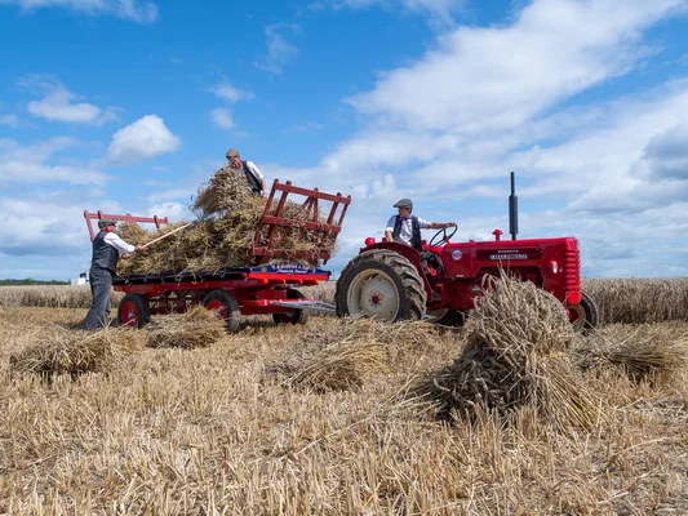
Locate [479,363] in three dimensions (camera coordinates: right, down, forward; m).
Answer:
(0.84, 0.65, 3.65)

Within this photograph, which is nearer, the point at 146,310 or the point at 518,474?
the point at 518,474

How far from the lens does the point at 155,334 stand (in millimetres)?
7631

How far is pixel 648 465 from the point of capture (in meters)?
2.78

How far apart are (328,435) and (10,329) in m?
8.69

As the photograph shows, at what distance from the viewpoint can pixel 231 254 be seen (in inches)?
340

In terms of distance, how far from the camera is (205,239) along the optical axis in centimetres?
891

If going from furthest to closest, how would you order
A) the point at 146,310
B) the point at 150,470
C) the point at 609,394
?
1. the point at 146,310
2. the point at 609,394
3. the point at 150,470

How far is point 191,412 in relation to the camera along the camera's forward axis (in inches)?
155

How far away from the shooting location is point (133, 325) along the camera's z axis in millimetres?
9612

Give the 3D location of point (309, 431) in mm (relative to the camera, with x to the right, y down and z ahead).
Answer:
(-196, 976, 3326)

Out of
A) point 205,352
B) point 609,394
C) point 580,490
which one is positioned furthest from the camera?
point 205,352

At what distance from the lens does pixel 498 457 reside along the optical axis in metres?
2.75

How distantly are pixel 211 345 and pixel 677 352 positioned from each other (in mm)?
5267

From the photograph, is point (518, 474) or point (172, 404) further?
point (172, 404)

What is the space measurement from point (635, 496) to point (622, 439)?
0.59 m

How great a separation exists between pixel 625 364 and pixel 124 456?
350 cm

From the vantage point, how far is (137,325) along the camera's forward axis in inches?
369

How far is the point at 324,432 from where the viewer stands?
3.27 metres

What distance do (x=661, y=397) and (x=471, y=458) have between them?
1.94 meters

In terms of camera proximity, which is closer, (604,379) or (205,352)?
(604,379)

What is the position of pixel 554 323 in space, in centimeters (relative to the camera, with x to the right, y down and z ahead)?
(134, 42, 375)

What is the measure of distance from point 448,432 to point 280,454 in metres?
0.93
